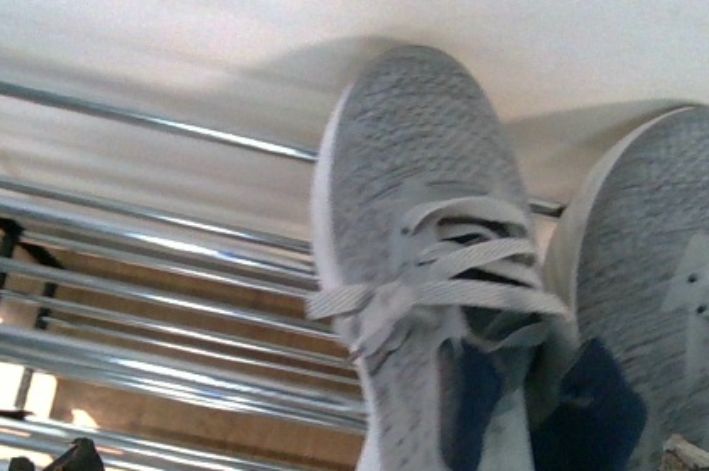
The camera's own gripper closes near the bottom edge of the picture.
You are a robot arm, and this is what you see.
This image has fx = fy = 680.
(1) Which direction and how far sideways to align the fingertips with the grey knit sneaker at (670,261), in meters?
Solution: Best guess: 0.124 meters to the right.
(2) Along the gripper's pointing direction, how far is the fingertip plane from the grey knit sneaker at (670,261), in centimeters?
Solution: 15.0 centimeters.
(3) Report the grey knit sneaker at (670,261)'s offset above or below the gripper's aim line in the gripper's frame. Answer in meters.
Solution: You'd move 0.036 meters down.
